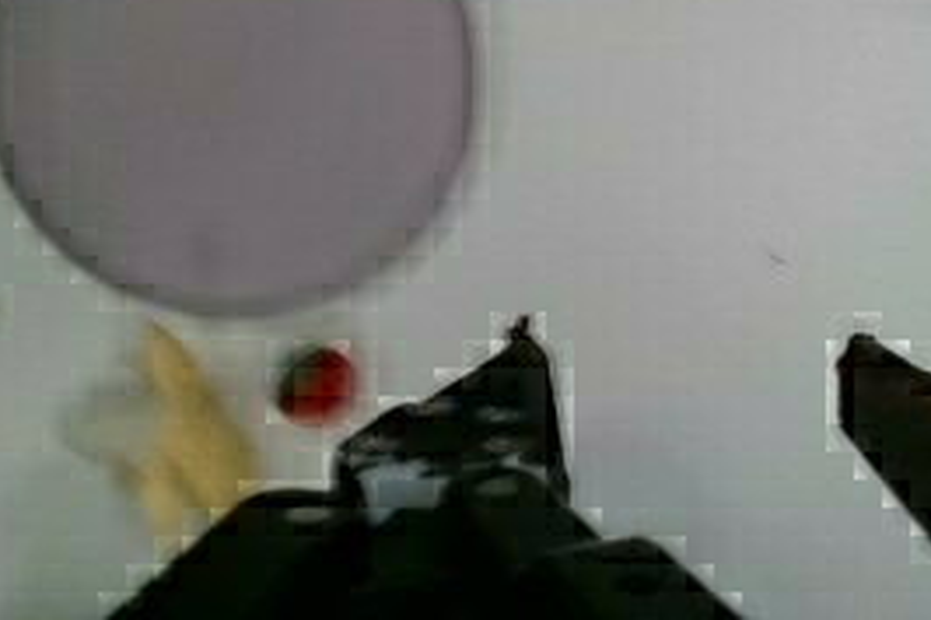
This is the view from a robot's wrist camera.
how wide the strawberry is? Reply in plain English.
The strawberry: about 3.7 cm.
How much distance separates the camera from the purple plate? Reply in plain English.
About 46.8 cm from the camera.
